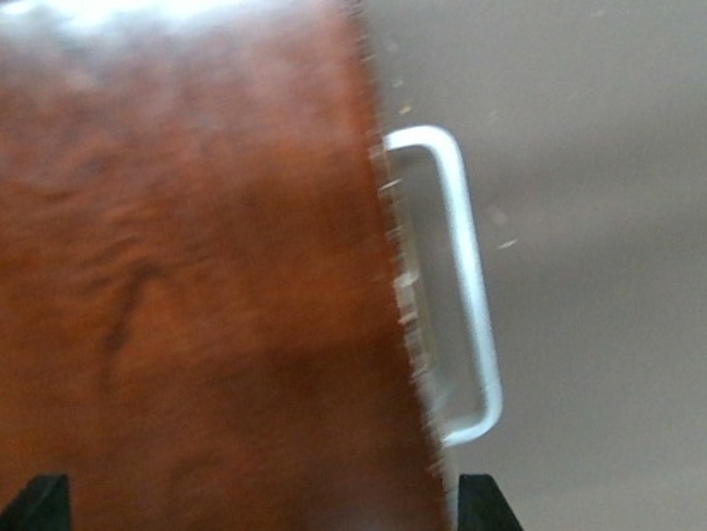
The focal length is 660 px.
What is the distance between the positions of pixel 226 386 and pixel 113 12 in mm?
155

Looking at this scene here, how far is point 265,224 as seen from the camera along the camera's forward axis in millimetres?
259

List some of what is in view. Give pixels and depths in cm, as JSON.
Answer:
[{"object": "handle", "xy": [463, 285], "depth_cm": 49.6}]

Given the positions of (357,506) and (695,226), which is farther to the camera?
(695,226)

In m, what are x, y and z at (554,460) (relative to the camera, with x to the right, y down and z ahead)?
(0.159, 0.155, 0.546)

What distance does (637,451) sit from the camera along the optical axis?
549mm

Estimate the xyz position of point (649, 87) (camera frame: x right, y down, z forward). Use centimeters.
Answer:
(20.2, -12.2, 46.3)

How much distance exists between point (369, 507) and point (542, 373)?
26.2 centimetres

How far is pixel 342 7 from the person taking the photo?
0.238 m

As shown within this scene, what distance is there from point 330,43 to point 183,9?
55mm

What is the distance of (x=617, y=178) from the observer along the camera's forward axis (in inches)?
18.92

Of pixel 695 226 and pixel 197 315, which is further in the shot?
pixel 695 226

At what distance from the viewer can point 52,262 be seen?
257mm

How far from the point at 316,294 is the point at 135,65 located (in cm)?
11.3

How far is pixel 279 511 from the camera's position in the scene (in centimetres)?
29.9

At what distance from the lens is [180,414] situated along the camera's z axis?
0.921ft

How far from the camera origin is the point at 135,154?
0.813ft

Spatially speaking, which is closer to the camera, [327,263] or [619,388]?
[327,263]
